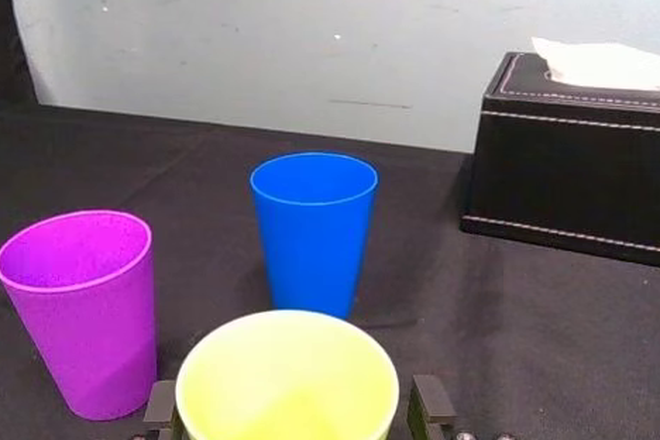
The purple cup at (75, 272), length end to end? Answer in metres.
0.092 meters
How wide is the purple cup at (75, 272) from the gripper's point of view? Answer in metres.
0.054 meters
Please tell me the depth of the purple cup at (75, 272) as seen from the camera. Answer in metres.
0.262 meters
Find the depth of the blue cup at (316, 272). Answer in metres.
0.276 meters
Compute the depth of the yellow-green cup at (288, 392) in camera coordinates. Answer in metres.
0.189 meters
